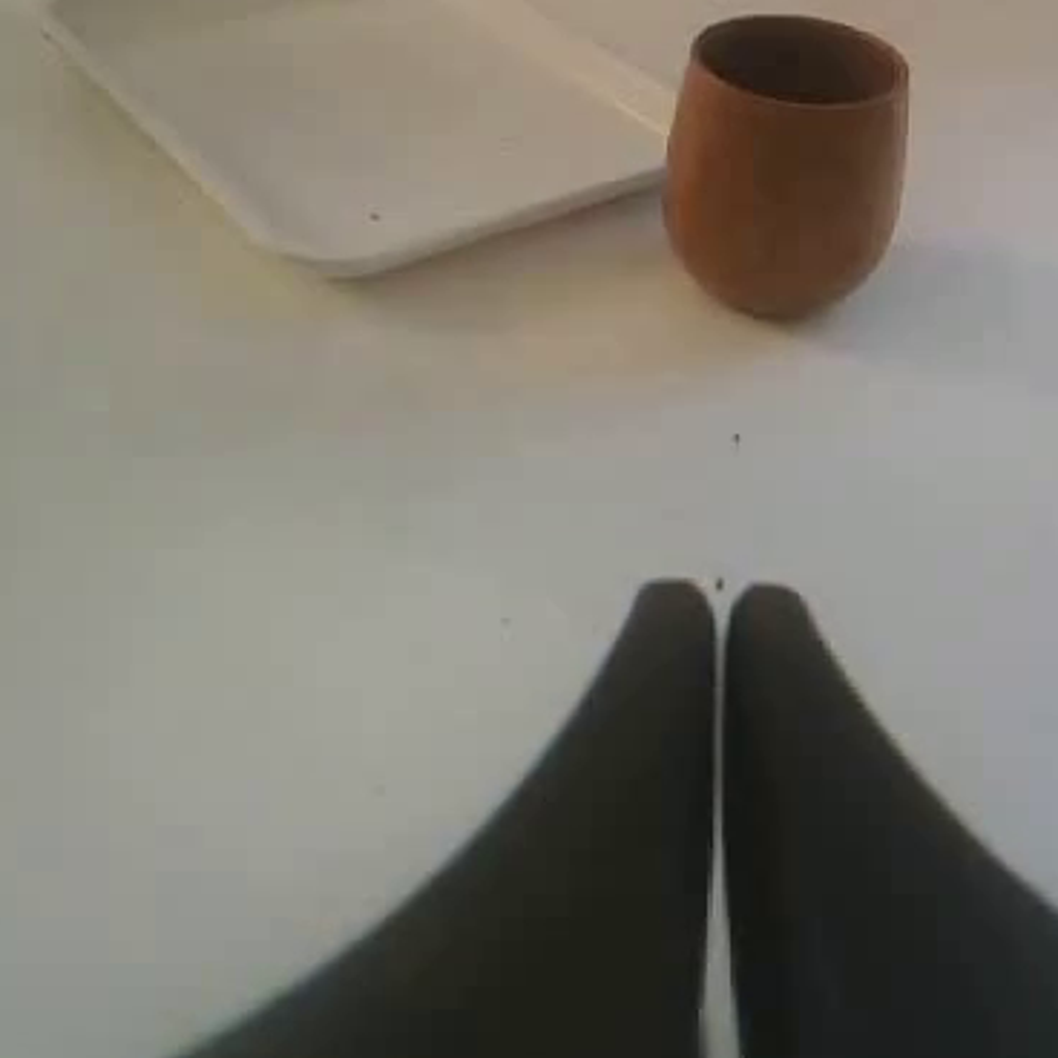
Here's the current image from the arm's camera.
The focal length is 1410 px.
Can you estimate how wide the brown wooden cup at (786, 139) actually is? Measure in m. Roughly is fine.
~0.07 meters
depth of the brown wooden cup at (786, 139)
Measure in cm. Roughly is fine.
~40 centimeters
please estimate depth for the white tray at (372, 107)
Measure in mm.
~536 millimeters
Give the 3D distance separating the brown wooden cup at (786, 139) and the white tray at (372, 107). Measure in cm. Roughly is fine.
~21 centimeters
